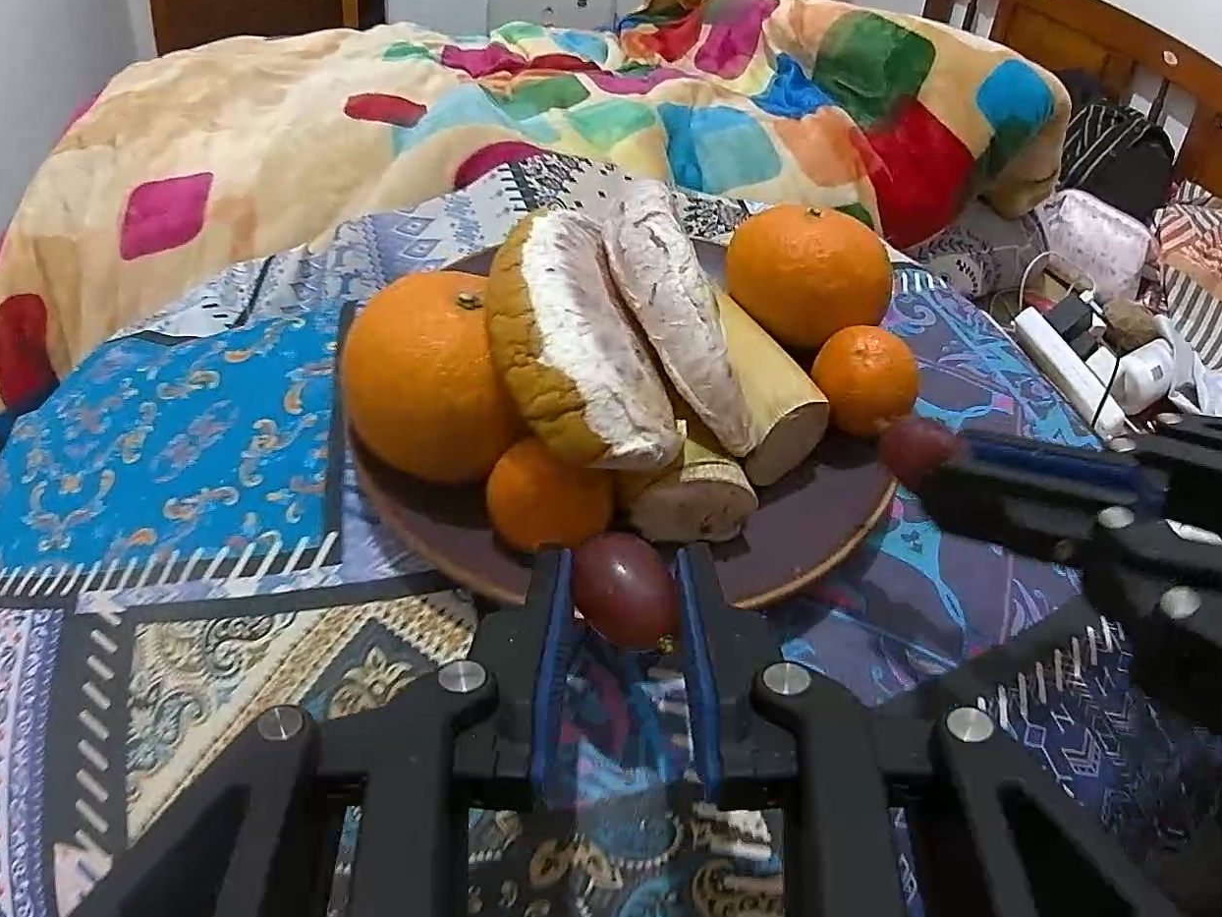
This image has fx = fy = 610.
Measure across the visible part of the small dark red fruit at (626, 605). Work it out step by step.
True size ≈ 2.3 cm
Edge pixels: (626, 533), (626, 650)
Size in the image = 650 − 533 = 117 px
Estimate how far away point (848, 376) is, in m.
0.180
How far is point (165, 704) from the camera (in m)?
0.122
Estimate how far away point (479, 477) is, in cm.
16.6
